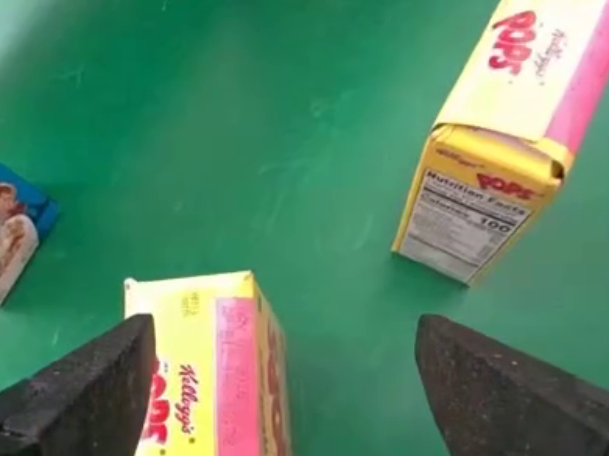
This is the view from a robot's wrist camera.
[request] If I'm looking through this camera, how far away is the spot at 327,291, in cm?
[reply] Roughly 26.8 cm
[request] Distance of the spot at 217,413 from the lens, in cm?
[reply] Roughly 13.1 cm
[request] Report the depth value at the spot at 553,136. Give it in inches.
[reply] Roughly 6.0 in
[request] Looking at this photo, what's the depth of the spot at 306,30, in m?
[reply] Roughly 0.325 m
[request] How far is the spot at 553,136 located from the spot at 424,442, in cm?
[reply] Roughly 15.6 cm
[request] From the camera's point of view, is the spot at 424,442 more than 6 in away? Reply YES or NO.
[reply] YES
